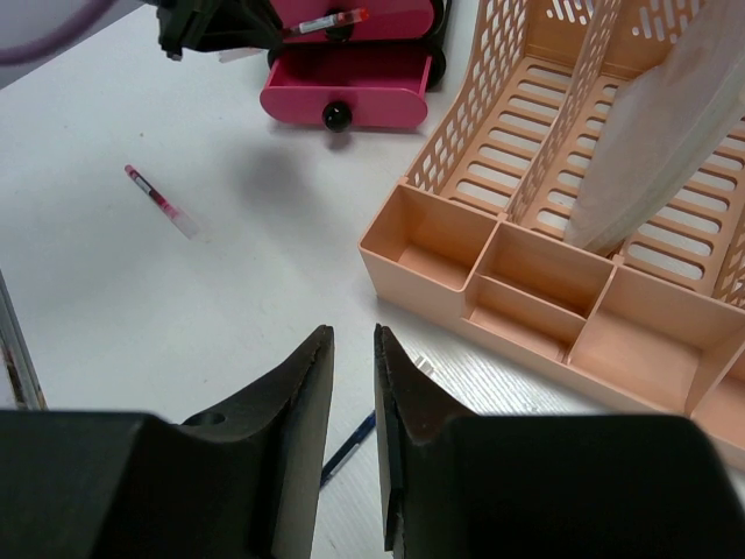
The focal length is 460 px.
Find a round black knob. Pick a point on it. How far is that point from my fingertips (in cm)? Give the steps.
Where the fingertips would meet: at (353, 337), depth ≈ 14.9 cm
Round black knob: at (338, 113), depth ≈ 45.1 cm
Forward = object depth - fingertip depth = 45.1 - 14.9 = 30.2 cm
Right of the fingertips ≈ -2.8 cm
Down from the fingertips ≈ -18.8 cm
Straight-line distance = √(forward² + right² + down²) = √(30.2² + (-2.8)² + (-18.8)²) = 35.7 cm
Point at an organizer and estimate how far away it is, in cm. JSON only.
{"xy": [637, 326], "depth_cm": 33.5}
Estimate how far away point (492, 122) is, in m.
0.46
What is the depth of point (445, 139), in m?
0.39
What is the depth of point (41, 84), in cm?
63.4
